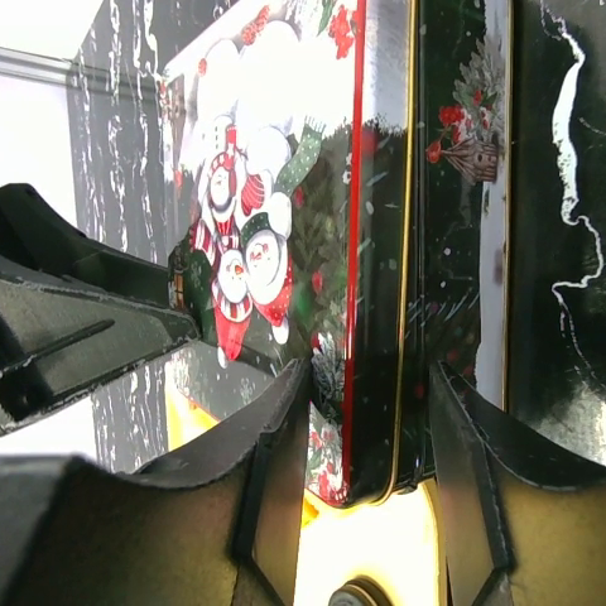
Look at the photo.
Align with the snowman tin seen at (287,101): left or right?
left
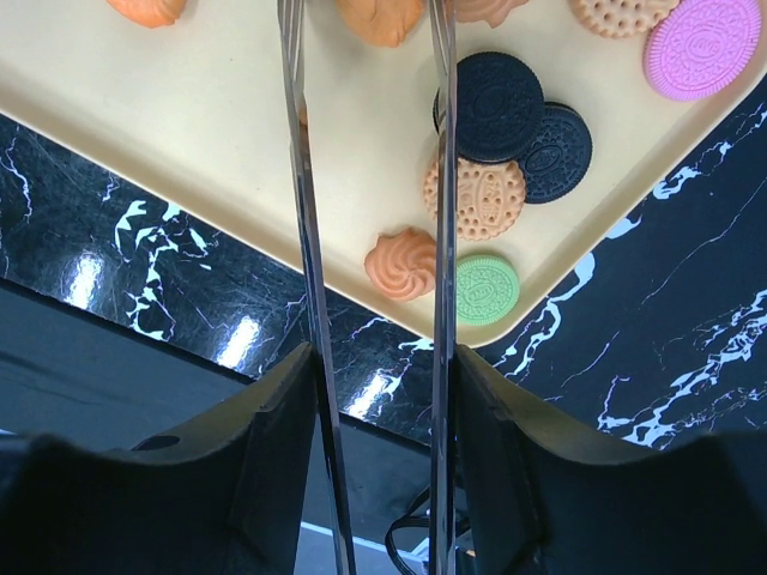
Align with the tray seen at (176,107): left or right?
left
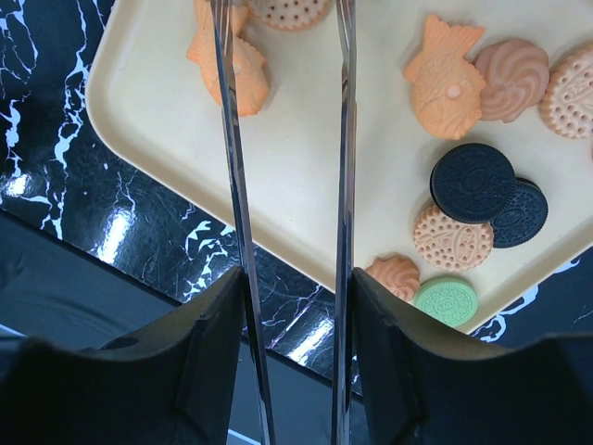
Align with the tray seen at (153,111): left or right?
left
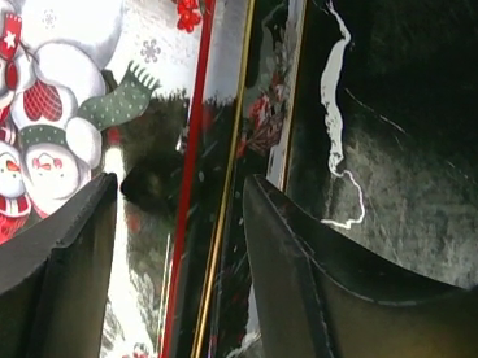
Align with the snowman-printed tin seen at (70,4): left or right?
left
